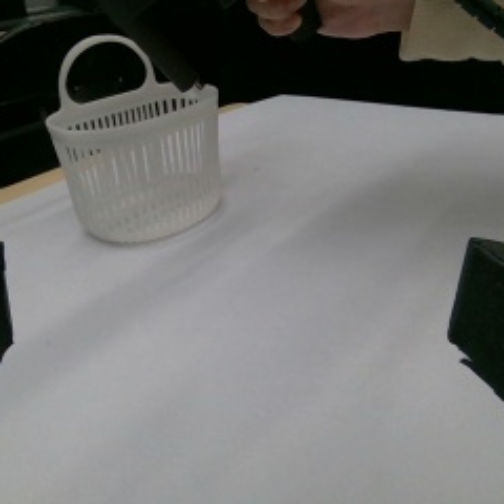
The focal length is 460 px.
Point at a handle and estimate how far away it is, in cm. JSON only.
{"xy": [66, 68], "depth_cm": 35.6}
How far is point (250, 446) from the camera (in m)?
0.198
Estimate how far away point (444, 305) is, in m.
0.264
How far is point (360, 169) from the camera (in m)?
0.447
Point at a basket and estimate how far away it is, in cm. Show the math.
Position in the image: (133, 139)
Edge pixels: (53, 141), (217, 136)
Apparent size = √((217 − 53)² + (141 − 136)²) = 164 px
Real size ≈ 12.1 cm
Distance = focal length × real size ÷ apparent size = 460 × 12.1 ÷ 164 = 33.9 cm
